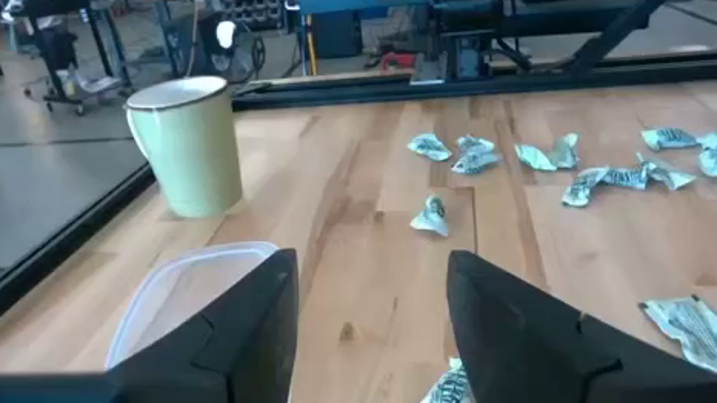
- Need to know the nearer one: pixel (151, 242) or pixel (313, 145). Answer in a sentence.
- Pixel (151, 242) is closer to the camera.
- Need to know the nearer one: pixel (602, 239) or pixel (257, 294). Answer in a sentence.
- Pixel (257, 294) is closer to the camera.
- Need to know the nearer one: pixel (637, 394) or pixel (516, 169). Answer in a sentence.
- Pixel (637, 394) is closer to the camera.
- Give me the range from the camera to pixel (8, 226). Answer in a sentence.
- It's roughly 196.3 cm from the lens.
